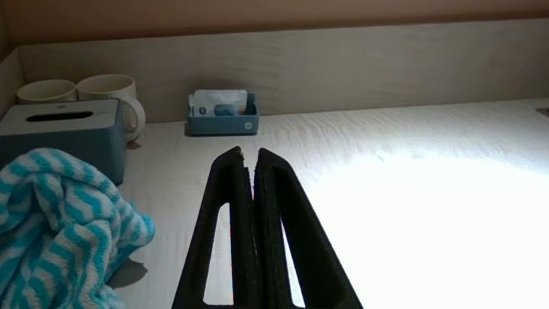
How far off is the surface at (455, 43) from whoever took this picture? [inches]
35 in

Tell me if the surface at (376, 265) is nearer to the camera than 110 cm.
yep

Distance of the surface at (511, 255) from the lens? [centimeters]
54 cm

